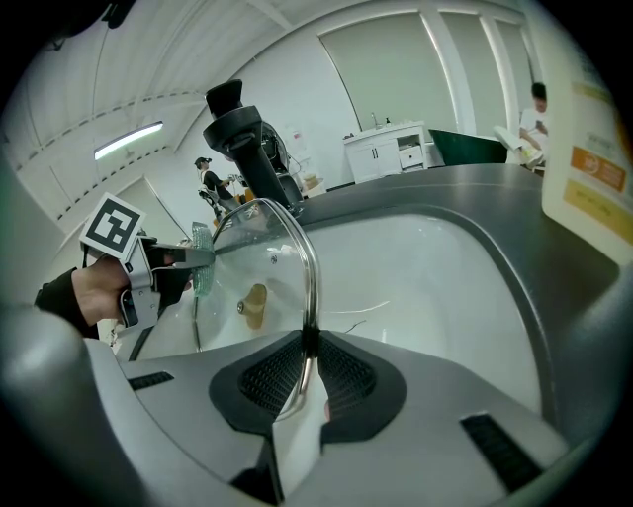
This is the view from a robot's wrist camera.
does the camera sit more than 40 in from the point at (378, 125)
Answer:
Yes.
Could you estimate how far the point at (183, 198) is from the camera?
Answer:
268.1 cm.
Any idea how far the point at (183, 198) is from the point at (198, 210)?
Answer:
46.2 cm.
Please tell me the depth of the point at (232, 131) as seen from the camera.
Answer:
13.9 cm.
